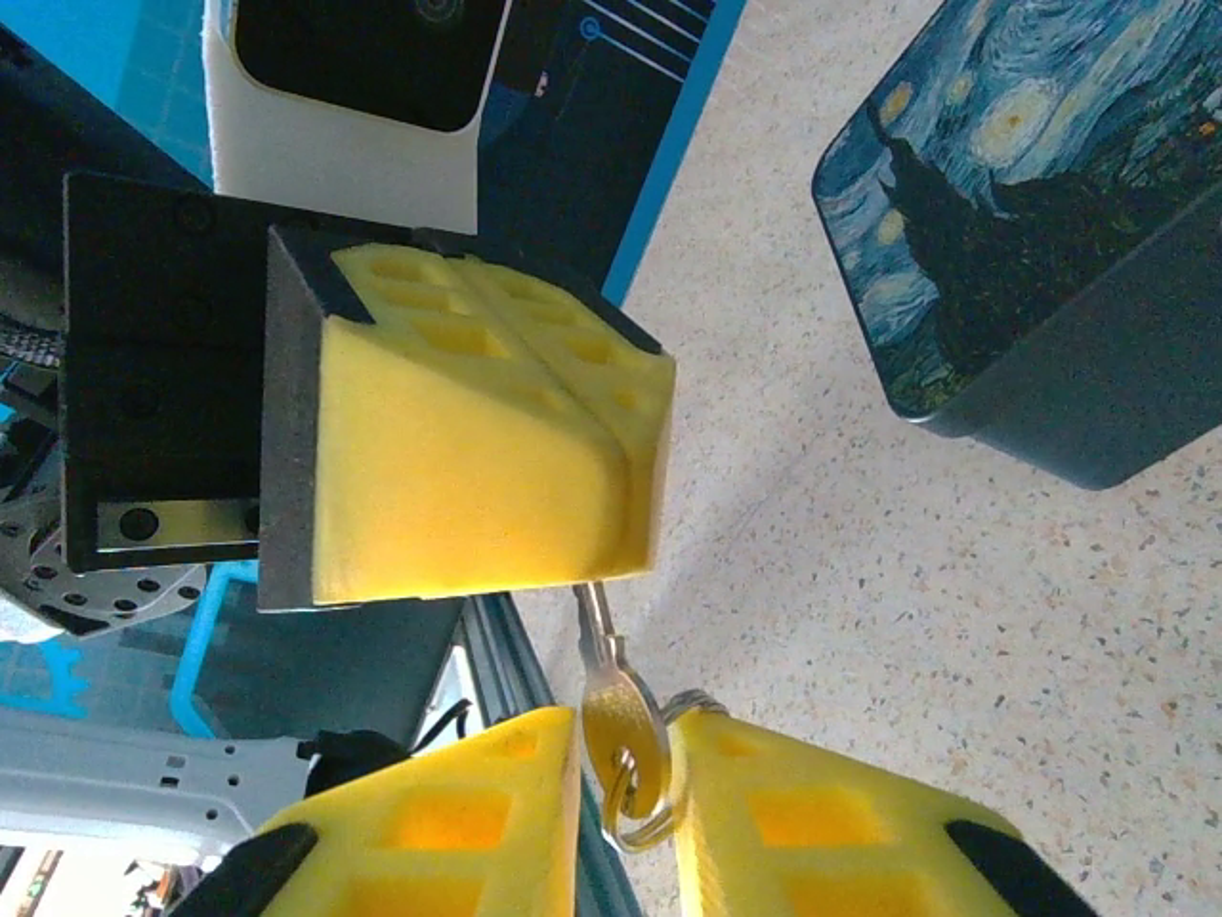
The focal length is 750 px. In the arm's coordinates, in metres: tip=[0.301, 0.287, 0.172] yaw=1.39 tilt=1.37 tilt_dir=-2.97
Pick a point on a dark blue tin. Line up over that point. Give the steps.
Dark blue tin: at (1012, 249)
Spot straight below the gripper: (624, 744)
Error right in the image: about 0.041 m
Error up in the image: about 0.119 m
Image right, in the arm's axes = (cos(yaw), sin(yaw)) = (cos(1.39), sin(1.39)) = (0.180, 0.984)
Image up, in the arm's axes = (-sin(yaw), cos(yaw)) = (-0.984, 0.180)
Move = error right * image right + error up * image up = 0.041 * (0.180, 0.984) + 0.119 * (-0.984, 0.180) = (-0.110, 0.062) m
Goal = tip + move = (0.301, 0.287) + (-0.110, 0.062) = (0.191, 0.349) m
Length of the move = sqrt((-0.110)^2 + 0.062^2) = 0.126 m
Lined up already (within 0.02 m)? 0.126 >= 0.02, so no
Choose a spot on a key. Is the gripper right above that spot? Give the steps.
Key: at (613, 711)
Spot straight below the gripper: (624, 744)
Error right in the image: about 0.006 m
Error up in the image: about 0.001 m
Image right, in the arm's axes = (cos(yaw), sin(yaw)) = (cos(1.39), sin(1.39)) = (0.180, 0.984)
Image up, in the arm's axes = (-sin(yaw), cos(yaw)) = (-0.984, 0.180)
Move = error right * image right + error up * image up = 0.006 * (0.180, 0.984) + 0.001 * (-0.984, 0.180) = (0.000, 0.006) m
Goal = tip + move = (0.301, 0.287) + (0.000, 0.006) = (0.301, 0.293) m
Length of the move = sqrt(0.000^2 + 0.006^2) = 0.006 m
Lined up (within 0.02 m)? 0.006 < 0.02, so yes
